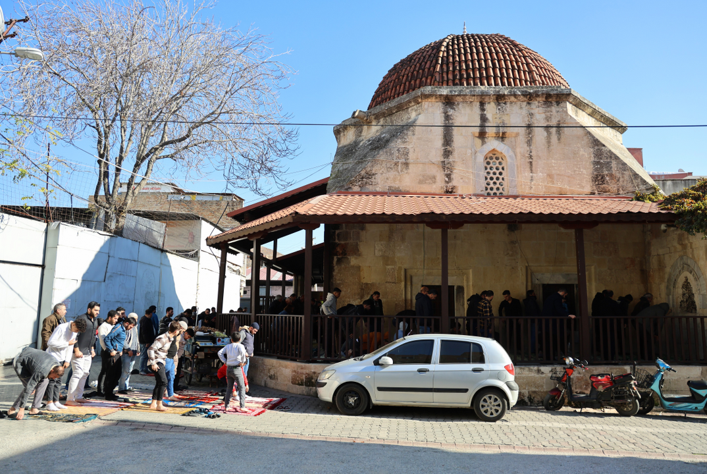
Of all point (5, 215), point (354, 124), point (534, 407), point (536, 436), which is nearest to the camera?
point (536, 436)

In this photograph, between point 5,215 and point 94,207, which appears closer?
point 5,215

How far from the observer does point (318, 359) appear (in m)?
9.49

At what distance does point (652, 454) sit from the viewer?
234 inches

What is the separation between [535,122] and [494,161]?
1.39m

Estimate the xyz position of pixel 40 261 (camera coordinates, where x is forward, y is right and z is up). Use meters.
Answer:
(12.16, -7.64, -0.59)

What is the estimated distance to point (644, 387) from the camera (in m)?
8.38

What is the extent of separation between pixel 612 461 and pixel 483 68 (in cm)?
1072

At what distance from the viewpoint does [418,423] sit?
750cm

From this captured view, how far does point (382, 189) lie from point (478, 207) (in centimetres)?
338

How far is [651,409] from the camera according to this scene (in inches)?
327

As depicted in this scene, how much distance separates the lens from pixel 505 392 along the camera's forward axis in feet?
25.0

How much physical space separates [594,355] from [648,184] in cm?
538

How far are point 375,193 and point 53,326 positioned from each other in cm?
743

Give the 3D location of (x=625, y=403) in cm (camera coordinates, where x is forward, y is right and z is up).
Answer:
(814, 445, -272)

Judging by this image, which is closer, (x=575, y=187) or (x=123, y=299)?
(x=575, y=187)

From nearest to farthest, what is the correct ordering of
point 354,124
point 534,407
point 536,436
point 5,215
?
point 536,436
point 534,407
point 5,215
point 354,124

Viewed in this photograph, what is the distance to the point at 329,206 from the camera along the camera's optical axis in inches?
402

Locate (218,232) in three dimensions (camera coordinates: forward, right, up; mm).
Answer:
(26250, -7095, 260)

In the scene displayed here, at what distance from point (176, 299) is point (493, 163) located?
1358cm

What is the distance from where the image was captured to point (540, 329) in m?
10.7

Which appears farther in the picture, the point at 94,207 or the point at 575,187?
the point at 94,207

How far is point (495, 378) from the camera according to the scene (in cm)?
766
